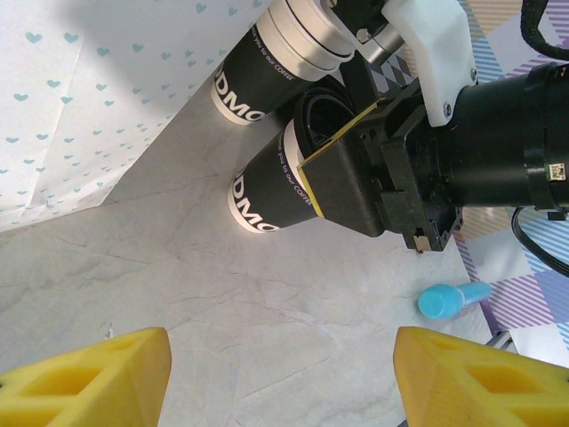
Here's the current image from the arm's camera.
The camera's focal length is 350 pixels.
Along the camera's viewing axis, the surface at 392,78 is 0.591 m out.
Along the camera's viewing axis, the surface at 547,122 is 0.124 m out.
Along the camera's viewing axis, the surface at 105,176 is 0.188 m out.
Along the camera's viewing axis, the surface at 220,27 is 0.118 m out.
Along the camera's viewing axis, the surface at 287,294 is 0.327 m out.
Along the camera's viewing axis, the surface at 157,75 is 0.124 m out.
